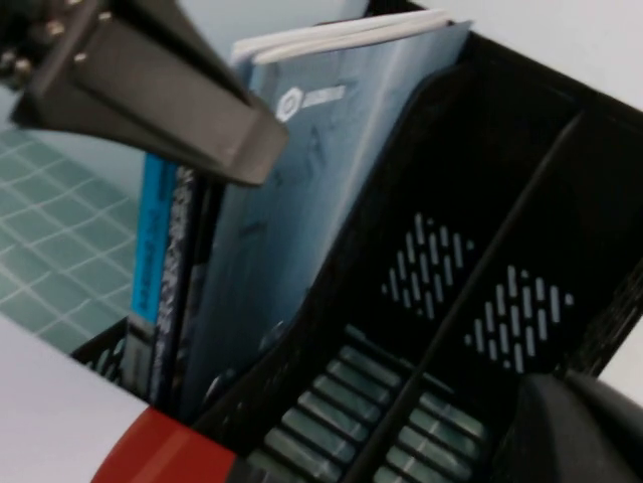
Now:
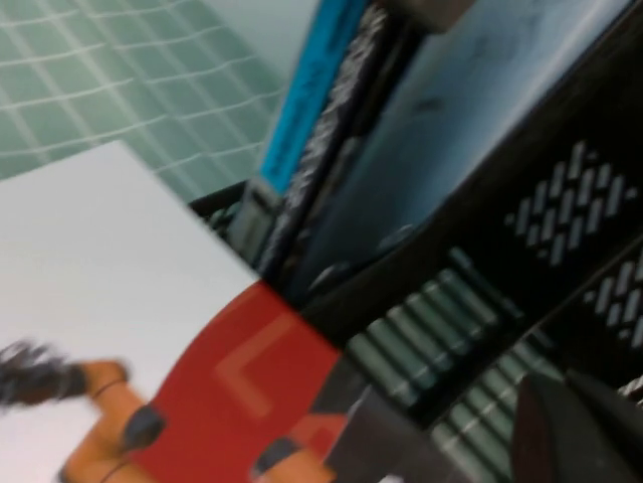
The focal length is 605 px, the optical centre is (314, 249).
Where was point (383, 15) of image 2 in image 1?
[191, 170]
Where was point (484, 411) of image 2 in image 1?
[406, 468]
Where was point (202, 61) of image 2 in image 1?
[79, 213]
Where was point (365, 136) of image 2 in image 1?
[205, 263]
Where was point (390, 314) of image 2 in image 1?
[300, 401]
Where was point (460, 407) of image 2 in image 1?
[382, 470]
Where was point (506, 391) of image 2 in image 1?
[423, 444]
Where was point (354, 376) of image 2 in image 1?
[251, 470]
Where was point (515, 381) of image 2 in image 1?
[429, 432]
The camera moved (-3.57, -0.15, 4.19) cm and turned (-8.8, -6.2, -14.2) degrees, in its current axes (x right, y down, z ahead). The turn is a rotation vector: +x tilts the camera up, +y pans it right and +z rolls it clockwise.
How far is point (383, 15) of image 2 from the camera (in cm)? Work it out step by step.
Same point in image 1: (191, 170)
Lens distortion: small
Corrected for the turn = (191, 170) rotated by (8.8, 6.2, 14.2) degrees = (289, 55)
Parallax in x = 289 - 383 = -94 px
Pixels from centre = 289 - 314 = -25 px
Depth = (focal length × move right - pixels from centre × move ahead) / parallax = (605 × (-3.57) - (-25) × 4.19) / (-94) = (-2159.85 - (-104.75)) / (-94) = -2055.1 / (-94) = 21.9 cm
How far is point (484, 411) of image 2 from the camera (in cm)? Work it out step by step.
Same point in image 1: (406, 468)
Lens distortion: small
Corrected for the turn = (406, 468) rotated by (8.8, 6.2, 14.2) degrees = (424, 394)
Parallax in x = 424 - 484 = -60 px
Pixels from centre = 424 - 314 = 110 px
Depth = (focal length × move right - pixels from centre × move ahead) / parallax = (605 × (-3.57) - 110 × 4.19) / (-60) = (-2159.85 - 460.9) / (-60) = -2620.75 / (-60) = 43.7 cm
